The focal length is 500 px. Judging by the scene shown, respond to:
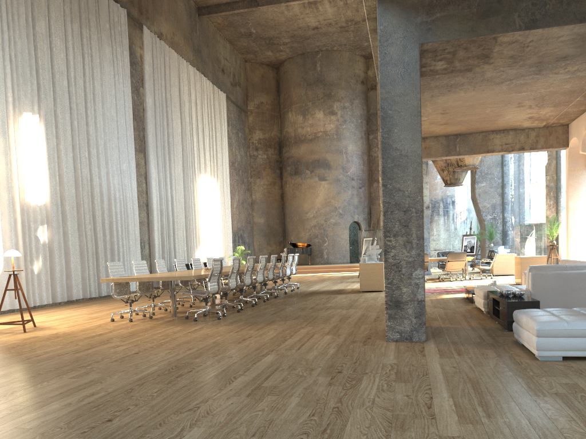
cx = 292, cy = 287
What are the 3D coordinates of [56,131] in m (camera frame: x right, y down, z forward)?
(-5.78, -3.81, 12.29)

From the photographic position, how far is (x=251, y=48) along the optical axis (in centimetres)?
2570

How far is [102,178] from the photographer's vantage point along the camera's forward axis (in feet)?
45.7

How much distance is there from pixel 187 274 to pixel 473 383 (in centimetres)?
593

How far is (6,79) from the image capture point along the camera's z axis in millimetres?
10740

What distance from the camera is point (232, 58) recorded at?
83.5 ft

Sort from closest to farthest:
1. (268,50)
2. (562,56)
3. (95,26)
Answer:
(562,56) → (95,26) → (268,50)

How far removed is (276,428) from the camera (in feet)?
10.0

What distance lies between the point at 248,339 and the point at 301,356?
1341mm

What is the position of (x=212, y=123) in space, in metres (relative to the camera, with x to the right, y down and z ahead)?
(-3.53, -7.22, 22.07)

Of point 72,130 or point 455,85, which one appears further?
point 72,130

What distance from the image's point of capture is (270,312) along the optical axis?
8988mm

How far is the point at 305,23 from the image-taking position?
23.2 metres

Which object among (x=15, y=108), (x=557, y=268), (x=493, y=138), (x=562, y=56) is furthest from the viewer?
(x=493, y=138)

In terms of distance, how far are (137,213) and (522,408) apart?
47.5 feet

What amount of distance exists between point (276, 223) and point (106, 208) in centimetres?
1527

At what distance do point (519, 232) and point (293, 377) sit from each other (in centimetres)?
5919

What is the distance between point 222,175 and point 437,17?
61.1 ft

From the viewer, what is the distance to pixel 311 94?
26.7 meters

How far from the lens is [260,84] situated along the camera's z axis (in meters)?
27.9

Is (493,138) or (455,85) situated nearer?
(455,85)

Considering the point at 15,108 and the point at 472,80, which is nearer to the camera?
the point at 472,80

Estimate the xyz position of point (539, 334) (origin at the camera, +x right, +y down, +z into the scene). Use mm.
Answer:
(2204, 423, 4498)
